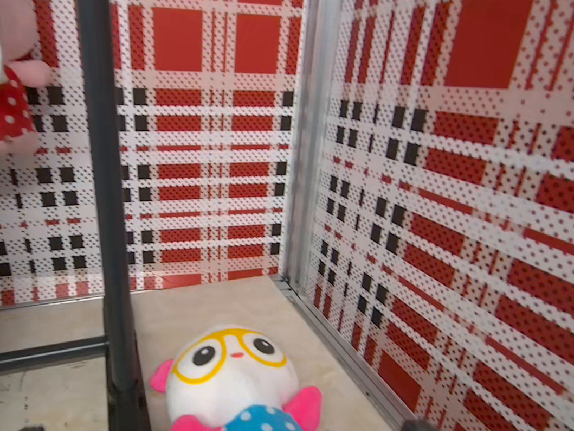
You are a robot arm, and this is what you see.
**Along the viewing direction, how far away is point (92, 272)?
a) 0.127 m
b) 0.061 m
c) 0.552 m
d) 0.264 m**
c)

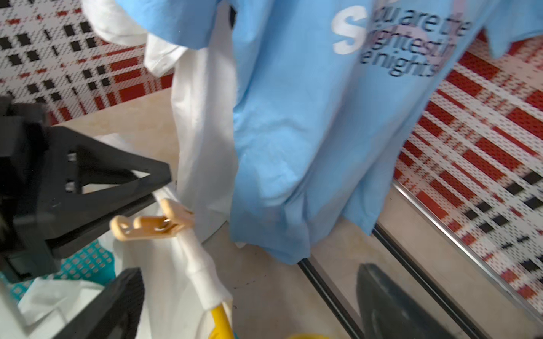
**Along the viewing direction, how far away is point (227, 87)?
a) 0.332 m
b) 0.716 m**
a)

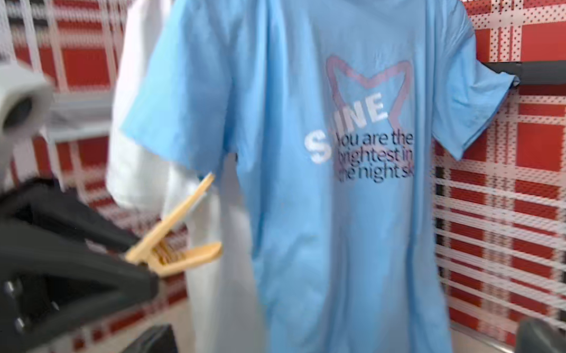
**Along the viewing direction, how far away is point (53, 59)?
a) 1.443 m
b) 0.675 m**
b)

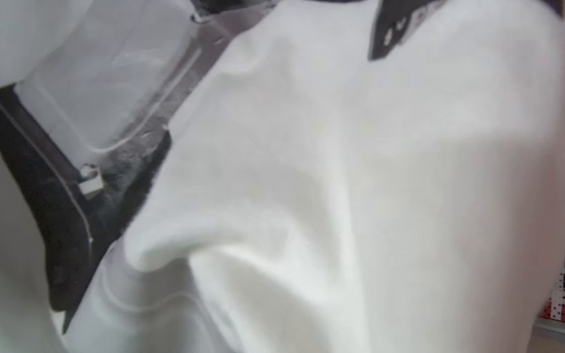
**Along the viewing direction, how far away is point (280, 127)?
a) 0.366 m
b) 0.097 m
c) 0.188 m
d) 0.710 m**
b)

